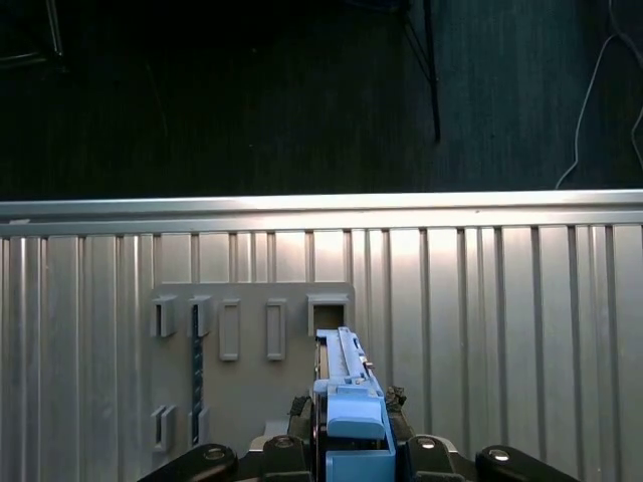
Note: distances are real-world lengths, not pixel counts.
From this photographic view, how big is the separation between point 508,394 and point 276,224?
300 mm

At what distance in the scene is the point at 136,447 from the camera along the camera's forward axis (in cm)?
40.5

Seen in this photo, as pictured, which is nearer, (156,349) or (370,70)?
(156,349)

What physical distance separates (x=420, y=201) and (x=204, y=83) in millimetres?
1034

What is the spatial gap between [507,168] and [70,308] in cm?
118.7

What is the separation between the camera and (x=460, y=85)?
1.21 m

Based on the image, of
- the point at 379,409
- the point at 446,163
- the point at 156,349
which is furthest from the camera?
the point at 446,163

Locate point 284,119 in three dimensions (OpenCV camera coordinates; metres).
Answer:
(-0.112, -0.382, 1.210)

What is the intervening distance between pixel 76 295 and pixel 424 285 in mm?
362

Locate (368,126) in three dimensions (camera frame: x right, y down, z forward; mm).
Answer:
(142, -362, 1205)

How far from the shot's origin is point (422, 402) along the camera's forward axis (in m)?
0.41

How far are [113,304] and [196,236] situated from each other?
0.365 ft

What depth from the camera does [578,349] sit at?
41.3 centimetres

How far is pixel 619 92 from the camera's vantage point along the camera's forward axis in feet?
4.00

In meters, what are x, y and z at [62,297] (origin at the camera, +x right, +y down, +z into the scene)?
(-0.269, 0.054, 0.408)

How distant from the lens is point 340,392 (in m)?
0.14

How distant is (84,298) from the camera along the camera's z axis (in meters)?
0.41

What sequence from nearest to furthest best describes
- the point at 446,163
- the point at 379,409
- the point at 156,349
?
the point at 379,409, the point at 156,349, the point at 446,163

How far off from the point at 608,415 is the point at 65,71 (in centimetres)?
143.2

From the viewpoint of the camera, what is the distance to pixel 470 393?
0.41m

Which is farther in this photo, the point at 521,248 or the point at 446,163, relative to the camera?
the point at 446,163

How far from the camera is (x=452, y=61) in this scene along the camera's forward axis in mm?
1212

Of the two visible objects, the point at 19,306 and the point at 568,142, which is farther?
the point at 568,142
